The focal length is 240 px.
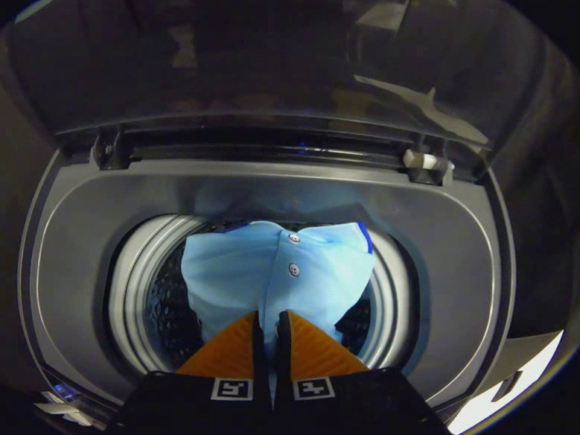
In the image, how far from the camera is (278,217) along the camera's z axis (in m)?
0.18

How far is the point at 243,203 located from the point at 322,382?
0.446 feet

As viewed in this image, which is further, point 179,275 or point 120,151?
point 179,275

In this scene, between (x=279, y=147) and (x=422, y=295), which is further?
(x=422, y=295)

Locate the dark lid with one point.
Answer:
(252,42)

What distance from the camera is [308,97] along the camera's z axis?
0.377 ft

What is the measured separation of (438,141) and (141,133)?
199mm

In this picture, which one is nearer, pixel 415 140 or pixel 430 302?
pixel 415 140

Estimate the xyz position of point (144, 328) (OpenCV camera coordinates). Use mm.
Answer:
(-118, 106, 155)

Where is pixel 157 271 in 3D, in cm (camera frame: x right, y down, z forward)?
(-10.6, 5.1, 17.2)

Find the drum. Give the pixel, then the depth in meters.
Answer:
(141, 294), 0.165 meters

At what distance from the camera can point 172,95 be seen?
10.8cm

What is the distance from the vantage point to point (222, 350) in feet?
0.30

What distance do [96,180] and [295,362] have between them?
180mm

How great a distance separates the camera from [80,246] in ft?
0.48

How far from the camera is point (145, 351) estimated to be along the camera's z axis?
147 millimetres

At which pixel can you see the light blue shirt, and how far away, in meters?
(275, 269), 0.141 meters

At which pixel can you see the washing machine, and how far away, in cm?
(89,236), 15.4 cm

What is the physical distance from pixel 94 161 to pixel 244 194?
0.391 feet

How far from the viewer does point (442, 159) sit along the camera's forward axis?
0.448 ft

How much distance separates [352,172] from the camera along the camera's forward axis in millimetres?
143
